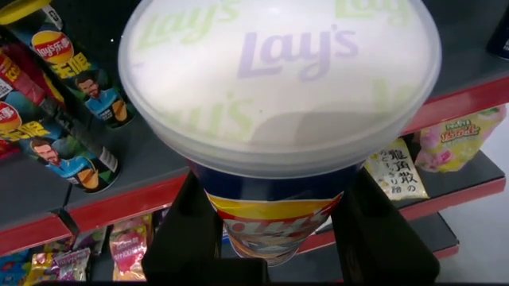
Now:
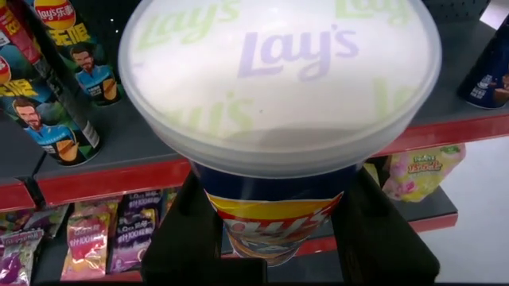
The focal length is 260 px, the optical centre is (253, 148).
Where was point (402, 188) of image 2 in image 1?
[436, 159]
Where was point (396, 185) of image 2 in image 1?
[430, 157]
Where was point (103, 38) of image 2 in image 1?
[105, 61]
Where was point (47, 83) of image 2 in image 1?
[56, 120]
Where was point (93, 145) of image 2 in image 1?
[112, 169]
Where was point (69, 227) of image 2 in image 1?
[111, 243]
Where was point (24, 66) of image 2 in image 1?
[31, 109]
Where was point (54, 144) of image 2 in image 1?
[76, 175]
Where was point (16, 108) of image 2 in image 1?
[34, 148]
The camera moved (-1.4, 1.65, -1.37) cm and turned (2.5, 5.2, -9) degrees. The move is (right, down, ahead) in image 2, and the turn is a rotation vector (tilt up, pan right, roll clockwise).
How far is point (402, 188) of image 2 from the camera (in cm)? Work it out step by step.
Same point in image 1: (436, 159)
Lens distortion: small
Corrected for the turn = (436, 159) rotated by (-2.5, -5.2, 9) degrees = (399, 195)
Shift in y = 195 - 188 = 7 px, too small to triangulate
Depth by eye ≈ 72.4 cm
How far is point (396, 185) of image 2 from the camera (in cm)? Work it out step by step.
Same point in image 1: (430, 157)
Lens distortion: small
Corrected for the turn = (430, 157) rotated by (-2.5, -5.2, 9) degrees = (394, 192)
Shift in y = 192 - 185 = 7 px, too small to triangulate
Depth by eye ≈ 72.9 cm
